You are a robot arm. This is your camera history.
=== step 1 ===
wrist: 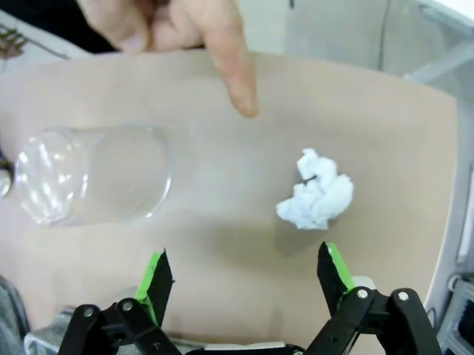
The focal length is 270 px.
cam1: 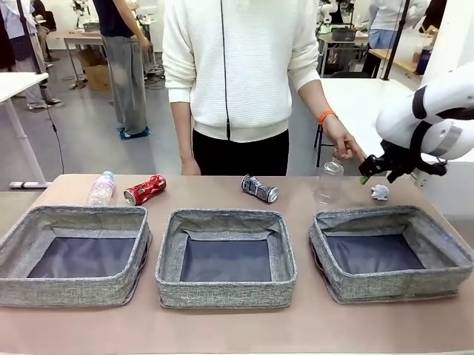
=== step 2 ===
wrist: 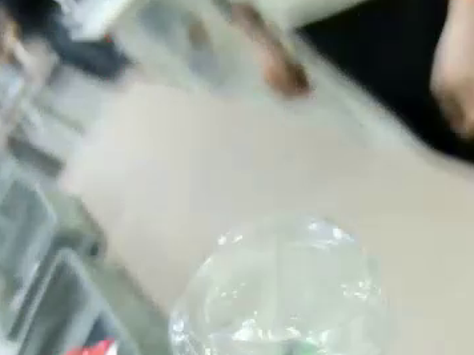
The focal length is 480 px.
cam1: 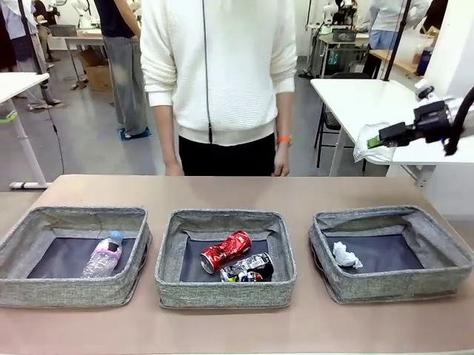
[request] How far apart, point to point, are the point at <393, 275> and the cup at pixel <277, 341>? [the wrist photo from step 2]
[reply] Roughly 0.300 meters.
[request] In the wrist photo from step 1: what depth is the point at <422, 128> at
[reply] That's 0.209 meters.
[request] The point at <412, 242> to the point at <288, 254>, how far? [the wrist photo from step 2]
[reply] That's roughly 0.292 meters.
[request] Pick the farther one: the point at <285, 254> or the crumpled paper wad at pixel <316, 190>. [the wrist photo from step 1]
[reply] The point at <285, 254> is farther.
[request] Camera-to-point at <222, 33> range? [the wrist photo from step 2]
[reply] 2.796 meters, roughly.
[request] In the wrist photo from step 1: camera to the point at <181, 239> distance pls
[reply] Around 0.232 meters.
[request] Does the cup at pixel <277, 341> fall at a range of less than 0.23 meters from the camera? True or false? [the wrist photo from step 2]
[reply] true
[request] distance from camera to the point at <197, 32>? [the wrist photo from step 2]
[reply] Somewhere near 2.726 meters.
